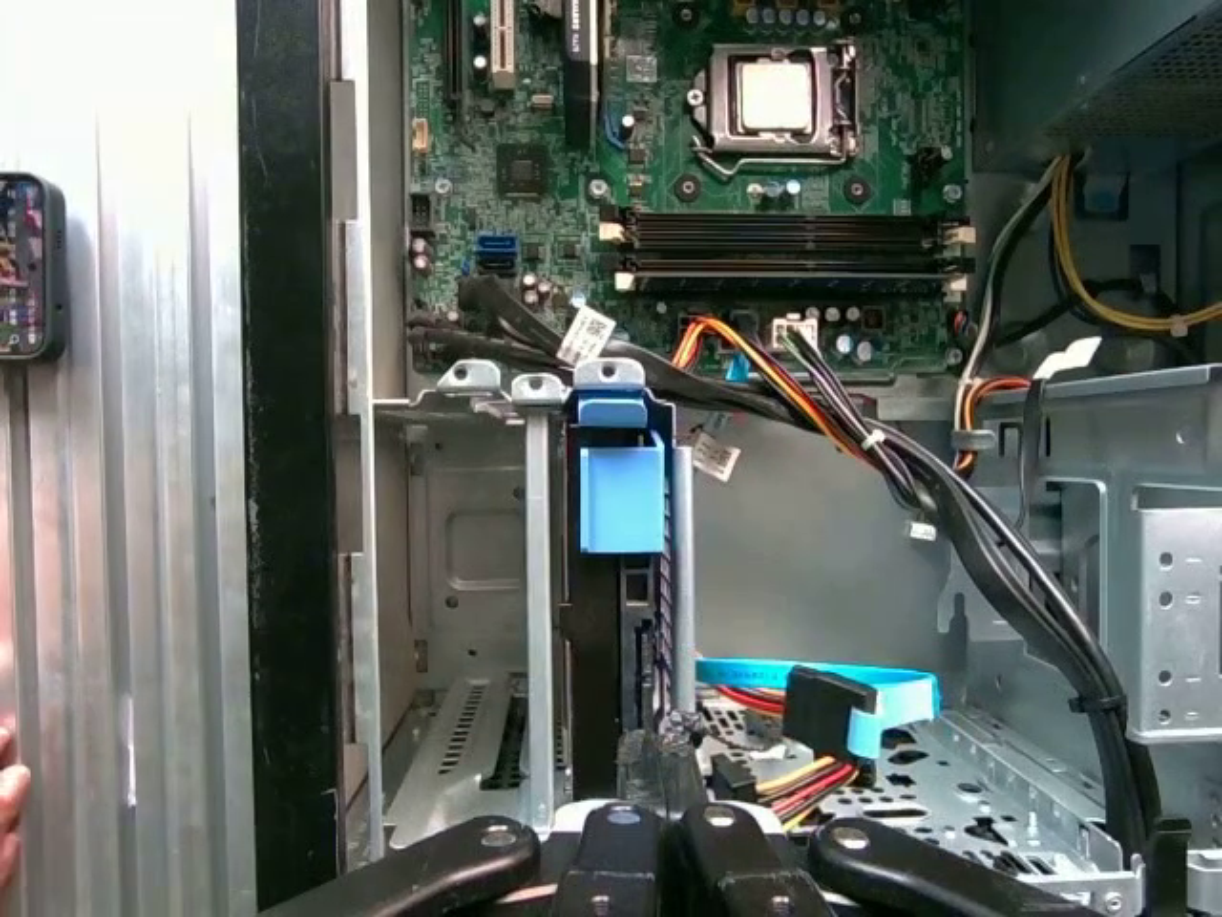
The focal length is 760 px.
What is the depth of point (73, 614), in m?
0.331
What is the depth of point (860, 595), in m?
0.354
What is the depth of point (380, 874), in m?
0.095
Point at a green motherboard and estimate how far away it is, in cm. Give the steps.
Position in the image: (503, 176)
Edges: (411, 189), (965, 189)
Size in pixels = 965 − 411 = 554 px
Physical size ≈ 24.1 cm
Distance = focal length × physical size / size in pixels = 760 × 24.1 / 554 = 33.1 cm
